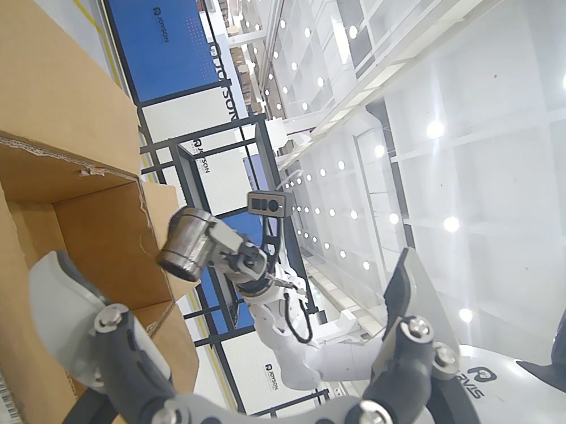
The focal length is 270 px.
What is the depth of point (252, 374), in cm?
320.0
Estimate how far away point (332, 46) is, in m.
4.55
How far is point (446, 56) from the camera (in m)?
3.58
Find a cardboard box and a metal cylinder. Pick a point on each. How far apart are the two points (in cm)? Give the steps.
Cardboard box: pixel (51, 177), depth: about 31.6 cm
Metal cylinder: pixel (188, 248), depth: about 29.2 cm
Difference across the image: about 19.4 cm
Depth difference = 31.6 - 29.2 = 2.4 cm
Distance = sqrt(difference across the image^2 + depth difference^2) = sqrt(19.4^2 + 2.4^2) = 19.5 cm
